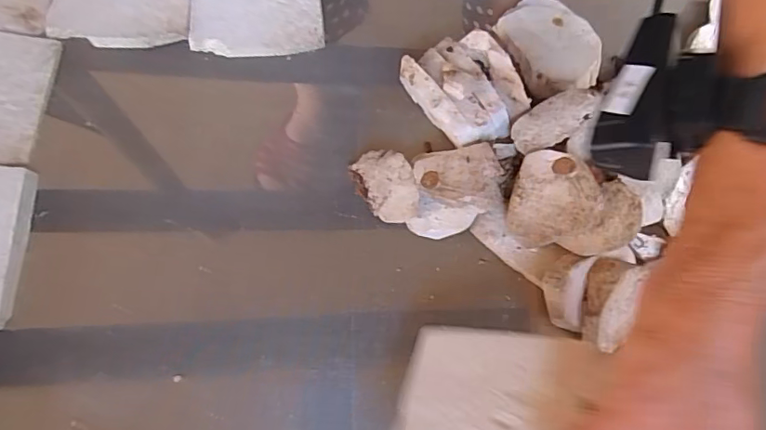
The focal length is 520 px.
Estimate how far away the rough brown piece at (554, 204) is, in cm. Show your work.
Opposite edges: (507, 205), (603, 205)
Physical size ~ 6.3 cm
Size in pixels = 603 - 507 = 96 px
Depth = focal length * physical size / size in pixels = 520 * 6.3 / 96 = 34.1 cm
